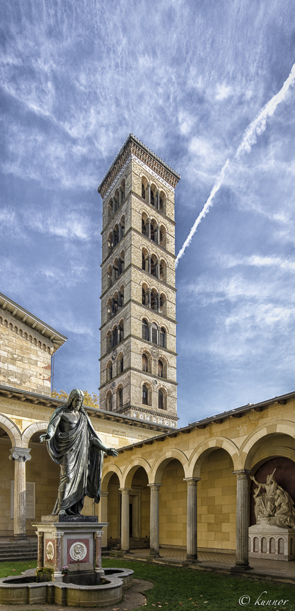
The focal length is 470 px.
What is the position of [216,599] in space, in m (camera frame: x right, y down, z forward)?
(1.41, 6.00, 9.57)

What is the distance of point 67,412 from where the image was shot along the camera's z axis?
1048cm

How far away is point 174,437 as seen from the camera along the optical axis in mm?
17672

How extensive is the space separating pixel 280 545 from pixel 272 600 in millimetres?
5765

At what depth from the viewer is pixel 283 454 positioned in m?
15.3

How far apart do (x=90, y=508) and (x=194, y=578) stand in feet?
35.6

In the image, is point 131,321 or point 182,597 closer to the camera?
point 182,597

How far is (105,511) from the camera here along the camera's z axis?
22.2 m

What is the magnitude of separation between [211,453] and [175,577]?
6.88 meters

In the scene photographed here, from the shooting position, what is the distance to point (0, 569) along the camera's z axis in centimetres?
1351

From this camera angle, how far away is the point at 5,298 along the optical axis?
82.8 ft

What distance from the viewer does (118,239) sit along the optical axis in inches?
1959

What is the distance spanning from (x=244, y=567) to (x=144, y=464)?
7122 mm

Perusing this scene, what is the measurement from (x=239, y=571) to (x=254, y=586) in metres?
1.79

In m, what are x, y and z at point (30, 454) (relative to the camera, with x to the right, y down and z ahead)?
(-6.03, 7.68, 24.17)

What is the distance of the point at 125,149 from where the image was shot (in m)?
49.6

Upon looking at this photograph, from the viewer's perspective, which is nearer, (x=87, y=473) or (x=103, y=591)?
(x=103, y=591)

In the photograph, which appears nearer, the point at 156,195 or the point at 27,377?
the point at 27,377

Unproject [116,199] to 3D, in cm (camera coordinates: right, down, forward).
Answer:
(-348, -1184, 5228)

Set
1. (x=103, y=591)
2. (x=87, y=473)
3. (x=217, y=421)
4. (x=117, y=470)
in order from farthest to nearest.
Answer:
(x=117, y=470)
(x=217, y=421)
(x=87, y=473)
(x=103, y=591)

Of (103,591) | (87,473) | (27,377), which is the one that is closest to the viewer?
(103,591)

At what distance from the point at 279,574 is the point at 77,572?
545 centimetres

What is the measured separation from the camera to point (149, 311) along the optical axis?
45.3 m
